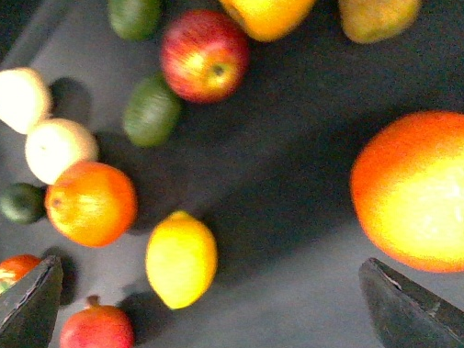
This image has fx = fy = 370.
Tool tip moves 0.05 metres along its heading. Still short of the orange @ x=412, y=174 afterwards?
yes
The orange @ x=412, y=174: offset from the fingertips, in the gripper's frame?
right: 0.121 metres / down: 0.023 metres / forward: 0.103 metres
